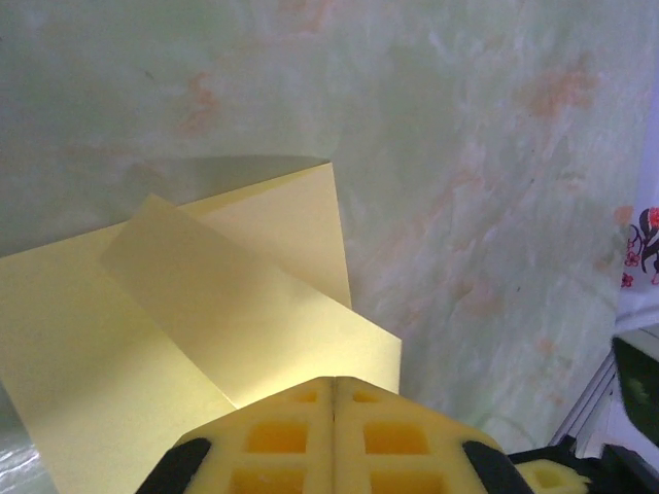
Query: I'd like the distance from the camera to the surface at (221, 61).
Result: 103 mm
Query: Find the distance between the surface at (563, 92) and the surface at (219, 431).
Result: 303 mm
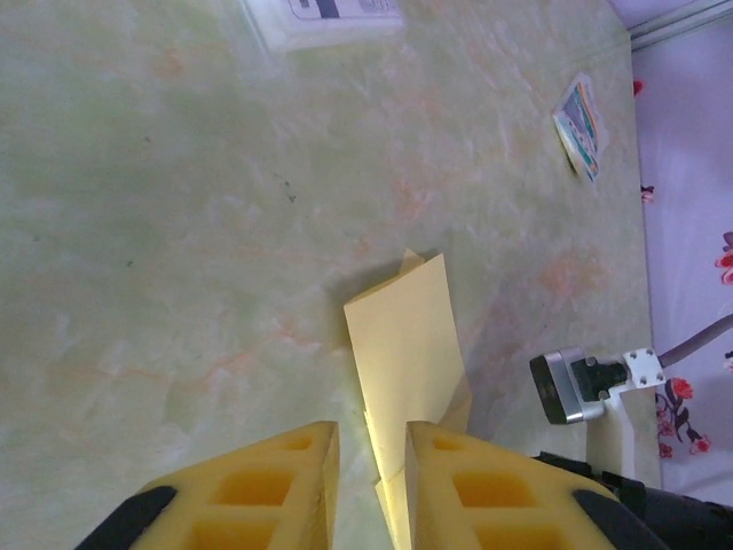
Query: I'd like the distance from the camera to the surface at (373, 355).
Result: 240 mm
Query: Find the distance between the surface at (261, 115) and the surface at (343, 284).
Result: 90 mm
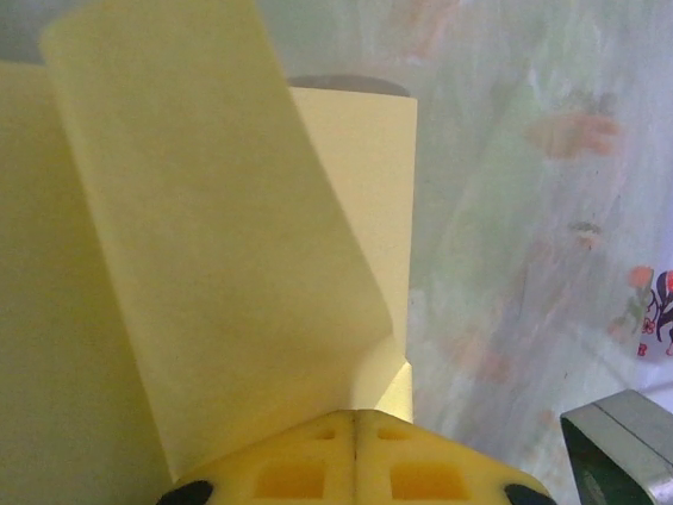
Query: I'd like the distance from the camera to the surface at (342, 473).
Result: 66 mm
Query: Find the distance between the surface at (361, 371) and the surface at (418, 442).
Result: 21 mm
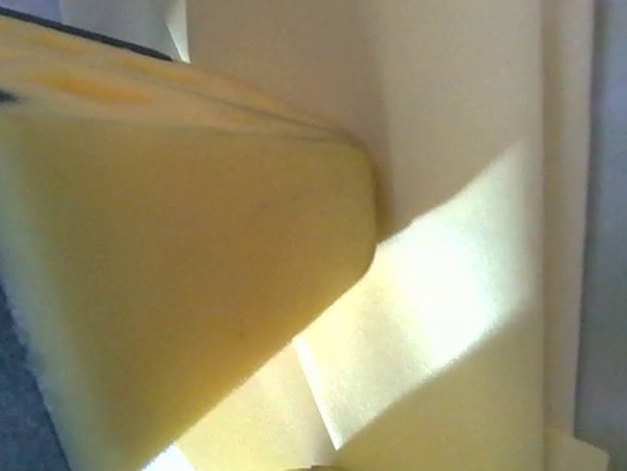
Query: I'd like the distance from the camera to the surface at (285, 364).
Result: 90 mm
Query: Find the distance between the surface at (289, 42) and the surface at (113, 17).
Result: 42 mm
